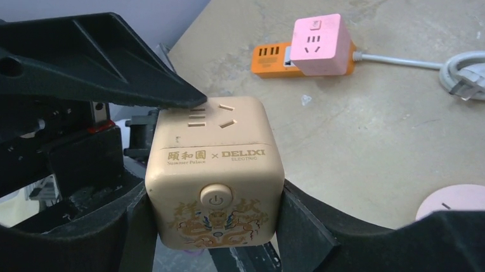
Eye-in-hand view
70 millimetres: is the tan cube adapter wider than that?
No
